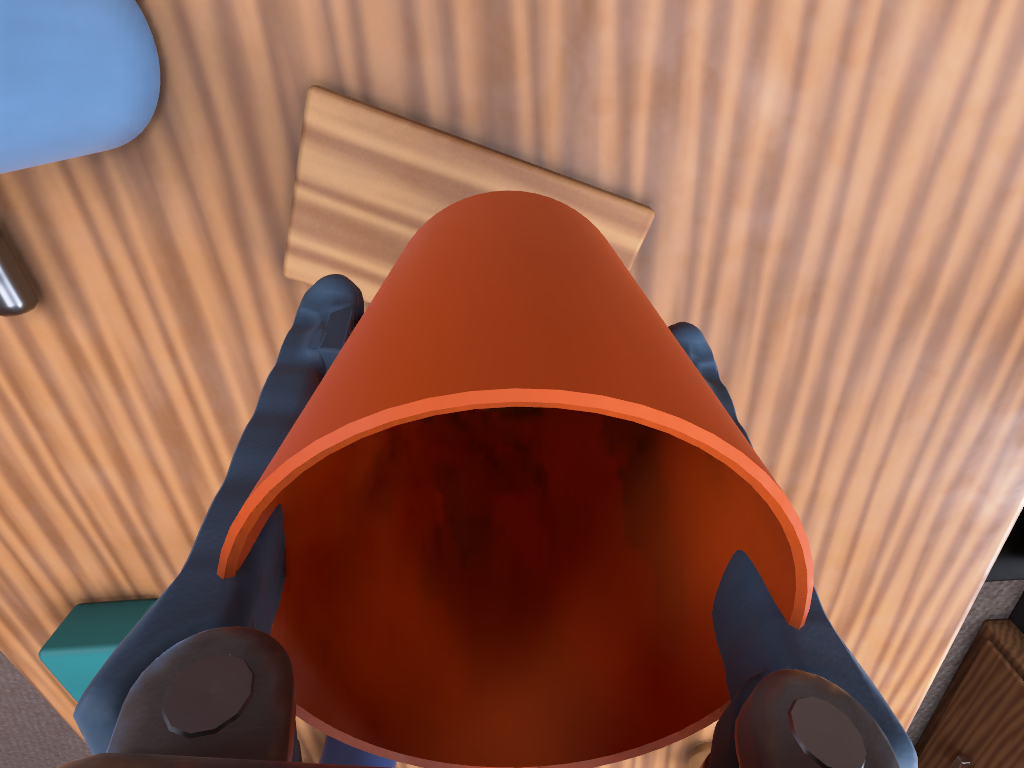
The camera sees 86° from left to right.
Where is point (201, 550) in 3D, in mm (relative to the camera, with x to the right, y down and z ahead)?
(-47, 25, 82)

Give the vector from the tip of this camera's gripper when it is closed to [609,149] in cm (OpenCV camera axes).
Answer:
(6.2, -13.4, 16.4)

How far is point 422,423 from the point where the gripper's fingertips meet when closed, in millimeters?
39

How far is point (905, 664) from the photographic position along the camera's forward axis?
617 millimetres

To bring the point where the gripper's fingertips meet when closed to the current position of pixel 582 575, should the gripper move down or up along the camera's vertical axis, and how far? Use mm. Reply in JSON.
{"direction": "down", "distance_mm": 62}

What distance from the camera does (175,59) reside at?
31.3 cm

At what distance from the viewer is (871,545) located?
52.0 cm

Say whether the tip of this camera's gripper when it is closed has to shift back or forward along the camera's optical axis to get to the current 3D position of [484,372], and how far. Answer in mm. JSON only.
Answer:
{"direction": "back", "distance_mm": 109}

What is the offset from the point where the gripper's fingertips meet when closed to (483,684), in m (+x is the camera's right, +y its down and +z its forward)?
(-0.005, 0.080, -0.053)

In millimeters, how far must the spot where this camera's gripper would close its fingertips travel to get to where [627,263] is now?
211

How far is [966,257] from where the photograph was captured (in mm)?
377

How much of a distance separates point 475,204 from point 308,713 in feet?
0.431

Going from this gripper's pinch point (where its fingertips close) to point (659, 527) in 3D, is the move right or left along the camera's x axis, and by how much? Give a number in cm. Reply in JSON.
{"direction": "right", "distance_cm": 3.8}

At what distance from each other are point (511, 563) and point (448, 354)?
3.75 inches

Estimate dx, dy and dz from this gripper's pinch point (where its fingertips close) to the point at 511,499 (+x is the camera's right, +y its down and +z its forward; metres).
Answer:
(0.001, 0.049, -0.004)

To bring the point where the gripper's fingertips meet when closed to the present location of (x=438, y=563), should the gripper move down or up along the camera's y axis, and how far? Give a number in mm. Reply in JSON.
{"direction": "down", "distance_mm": 60}

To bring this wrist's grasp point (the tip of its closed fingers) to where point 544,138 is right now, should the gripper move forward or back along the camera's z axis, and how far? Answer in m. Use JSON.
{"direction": "forward", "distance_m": 0.160}

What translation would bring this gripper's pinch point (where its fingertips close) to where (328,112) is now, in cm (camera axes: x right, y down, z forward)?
(-10.4, -14.4, 13.7)

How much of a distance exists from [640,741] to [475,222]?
12.1 cm

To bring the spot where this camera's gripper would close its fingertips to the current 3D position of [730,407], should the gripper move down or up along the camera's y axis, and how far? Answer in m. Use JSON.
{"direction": "down", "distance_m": 0.018}
